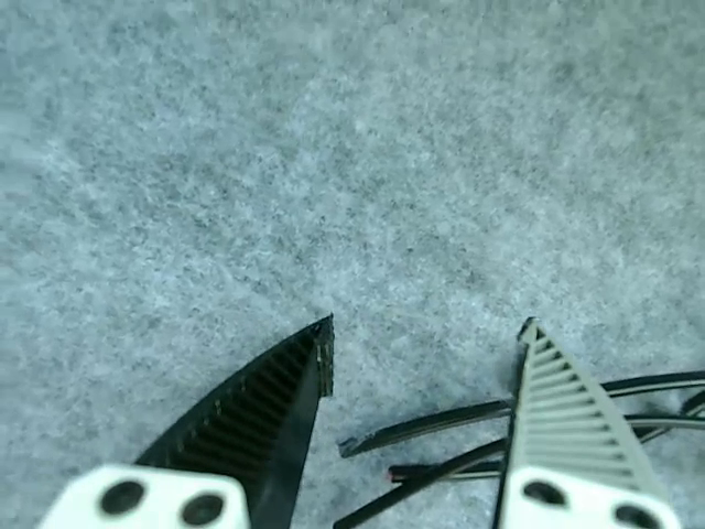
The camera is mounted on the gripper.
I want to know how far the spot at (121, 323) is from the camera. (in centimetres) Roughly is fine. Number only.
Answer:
12
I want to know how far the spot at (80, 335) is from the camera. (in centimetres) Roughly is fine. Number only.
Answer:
12
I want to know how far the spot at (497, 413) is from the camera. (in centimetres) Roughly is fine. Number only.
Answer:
14
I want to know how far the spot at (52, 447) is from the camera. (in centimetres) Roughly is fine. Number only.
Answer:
13
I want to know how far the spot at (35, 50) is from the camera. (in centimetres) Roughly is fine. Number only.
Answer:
11
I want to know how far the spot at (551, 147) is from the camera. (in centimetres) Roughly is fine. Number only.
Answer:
13
